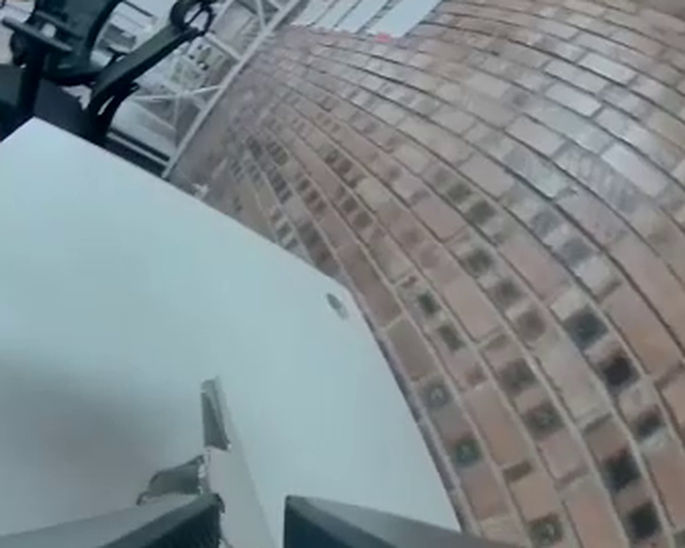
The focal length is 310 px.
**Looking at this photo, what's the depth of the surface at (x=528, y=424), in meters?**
0.38 m

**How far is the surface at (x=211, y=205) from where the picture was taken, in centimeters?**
127 cm

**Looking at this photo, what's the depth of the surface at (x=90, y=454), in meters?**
0.10 m

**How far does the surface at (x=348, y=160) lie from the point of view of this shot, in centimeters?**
82 cm

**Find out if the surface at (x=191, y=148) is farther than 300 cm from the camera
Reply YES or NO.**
NO

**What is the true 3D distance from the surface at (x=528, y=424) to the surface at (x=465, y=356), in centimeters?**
13 cm

